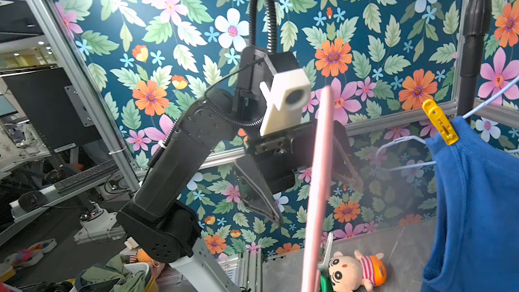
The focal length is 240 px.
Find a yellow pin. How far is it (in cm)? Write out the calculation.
Position in the image: (434, 111)
Edges: (426, 100), (453, 143)
Apparent span = √((453 - 426)² + (143 - 100)²) = 51 px
Actual span ≈ 5.7 cm
Depth = focal length · actual span / apparent span = 240 · 5.7 / 51 = 26.8 cm
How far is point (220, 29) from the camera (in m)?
0.60
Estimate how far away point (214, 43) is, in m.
0.62
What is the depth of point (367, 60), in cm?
66.9
